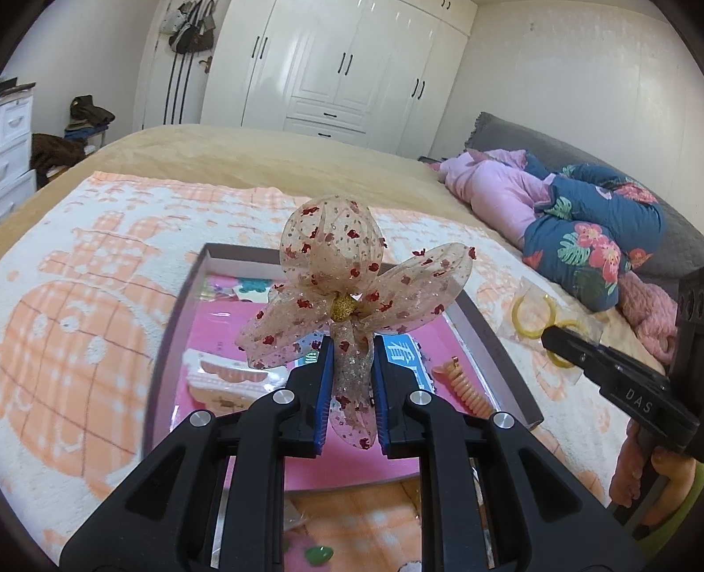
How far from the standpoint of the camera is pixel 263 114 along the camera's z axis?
6.483ft

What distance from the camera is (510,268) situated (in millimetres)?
539

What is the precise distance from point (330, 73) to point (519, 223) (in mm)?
2205

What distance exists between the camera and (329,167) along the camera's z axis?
0.81 metres

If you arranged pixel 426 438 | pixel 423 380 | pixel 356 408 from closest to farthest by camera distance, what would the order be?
pixel 426 438 < pixel 356 408 < pixel 423 380

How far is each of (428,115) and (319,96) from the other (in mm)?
1151

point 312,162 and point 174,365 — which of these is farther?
point 312,162

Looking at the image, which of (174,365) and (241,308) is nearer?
(174,365)

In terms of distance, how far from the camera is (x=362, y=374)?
10.3 centimetres

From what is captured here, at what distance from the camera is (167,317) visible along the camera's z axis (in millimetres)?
203

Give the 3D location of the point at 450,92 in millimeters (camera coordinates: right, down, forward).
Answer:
(1061, -2064, 2226)

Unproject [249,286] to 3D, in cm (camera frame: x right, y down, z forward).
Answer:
(-10.7, 0.1, 27.1)

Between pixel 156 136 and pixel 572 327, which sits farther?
pixel 156 136

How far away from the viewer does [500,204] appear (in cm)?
75.7

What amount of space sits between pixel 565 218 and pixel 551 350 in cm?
72.3

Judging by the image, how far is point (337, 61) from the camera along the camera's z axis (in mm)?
1823

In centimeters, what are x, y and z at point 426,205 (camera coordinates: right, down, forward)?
(22.3, -24.1, 76.9)

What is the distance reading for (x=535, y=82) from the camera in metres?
1.30

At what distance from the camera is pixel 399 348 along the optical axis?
0.849ft

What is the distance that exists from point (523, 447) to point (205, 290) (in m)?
0.28

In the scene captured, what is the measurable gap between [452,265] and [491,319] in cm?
28.9

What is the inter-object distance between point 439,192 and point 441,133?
1982 millimetres

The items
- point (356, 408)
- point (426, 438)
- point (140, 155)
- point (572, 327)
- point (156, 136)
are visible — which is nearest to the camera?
point (426, 438)
